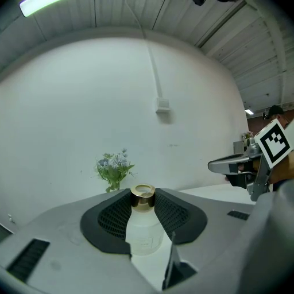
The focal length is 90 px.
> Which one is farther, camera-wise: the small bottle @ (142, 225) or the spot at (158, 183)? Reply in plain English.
Farther: the spot at (158, 183)
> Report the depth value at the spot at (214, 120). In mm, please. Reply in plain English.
Its depth is about 693 mm.
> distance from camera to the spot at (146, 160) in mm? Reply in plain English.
Somewhere near 492 mm.
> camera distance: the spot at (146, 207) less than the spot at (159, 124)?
Yep.
